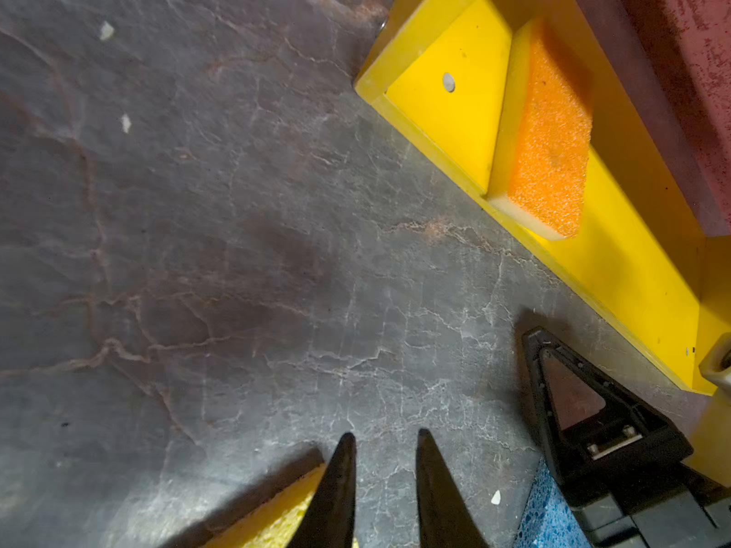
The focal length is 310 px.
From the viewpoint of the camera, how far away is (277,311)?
13.6cm

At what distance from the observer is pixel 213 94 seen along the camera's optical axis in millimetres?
127

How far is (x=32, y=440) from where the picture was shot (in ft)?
0.33

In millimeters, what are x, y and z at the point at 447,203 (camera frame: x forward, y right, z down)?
(184, 51, -40)

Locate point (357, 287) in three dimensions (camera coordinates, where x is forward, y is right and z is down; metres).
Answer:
(0.154, -0.003, 0.006)

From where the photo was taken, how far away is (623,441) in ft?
0.51

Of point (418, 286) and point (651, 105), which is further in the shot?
point (651, 105)

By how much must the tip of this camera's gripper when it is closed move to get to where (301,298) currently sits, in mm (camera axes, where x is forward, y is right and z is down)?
(47, -34, -40)

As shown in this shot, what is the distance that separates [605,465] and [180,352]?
209mm

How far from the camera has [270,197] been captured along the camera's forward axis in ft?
0.45

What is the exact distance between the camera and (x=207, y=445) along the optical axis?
0.12m

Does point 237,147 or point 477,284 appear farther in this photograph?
point 477,284

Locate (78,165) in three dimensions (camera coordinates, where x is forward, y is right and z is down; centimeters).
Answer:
(10.8, -9.4, -3.3)

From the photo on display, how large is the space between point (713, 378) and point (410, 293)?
18.0 cm

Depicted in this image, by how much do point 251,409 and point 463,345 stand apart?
12.2 centimetres

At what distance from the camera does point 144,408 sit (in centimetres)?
11.4

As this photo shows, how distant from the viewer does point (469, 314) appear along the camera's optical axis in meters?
0.19

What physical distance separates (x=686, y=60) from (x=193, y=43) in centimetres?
53.9

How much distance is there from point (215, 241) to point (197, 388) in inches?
2.08

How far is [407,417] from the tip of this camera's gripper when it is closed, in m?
0.08

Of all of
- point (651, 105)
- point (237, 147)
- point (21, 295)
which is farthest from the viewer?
point (651, 105)

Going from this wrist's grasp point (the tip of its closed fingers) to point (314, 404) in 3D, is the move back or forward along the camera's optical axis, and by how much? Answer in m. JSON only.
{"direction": "forward", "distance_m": 0.048}

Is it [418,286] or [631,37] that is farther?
[631,37]

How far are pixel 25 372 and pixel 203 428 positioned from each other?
54 mm

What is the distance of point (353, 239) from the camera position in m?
0.15

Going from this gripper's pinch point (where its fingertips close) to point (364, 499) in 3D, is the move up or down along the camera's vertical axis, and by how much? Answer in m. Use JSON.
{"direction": "down", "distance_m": 0.053}

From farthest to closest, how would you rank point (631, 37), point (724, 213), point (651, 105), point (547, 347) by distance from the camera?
point (724, 213), point (651, 105), point (631, 37), point (547, 347)
